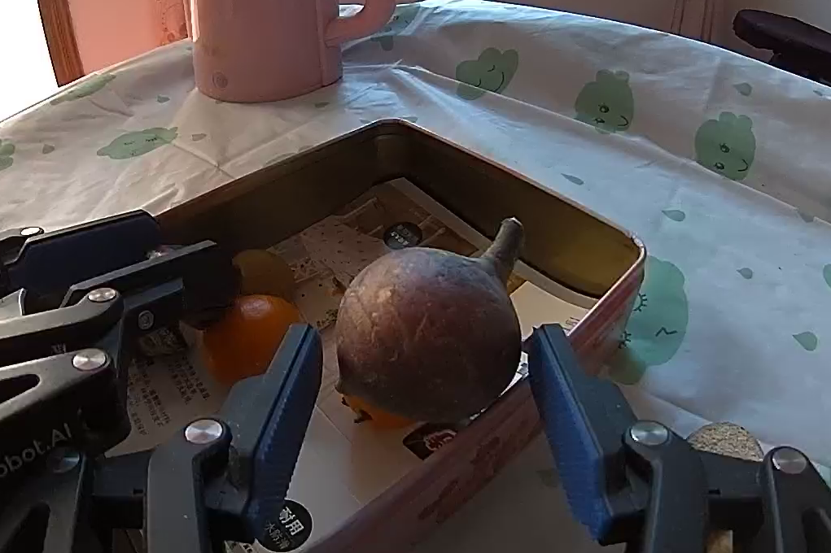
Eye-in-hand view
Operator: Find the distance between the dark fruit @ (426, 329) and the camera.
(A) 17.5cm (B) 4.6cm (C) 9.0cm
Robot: C
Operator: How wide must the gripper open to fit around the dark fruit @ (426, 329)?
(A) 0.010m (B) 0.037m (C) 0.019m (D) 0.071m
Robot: B
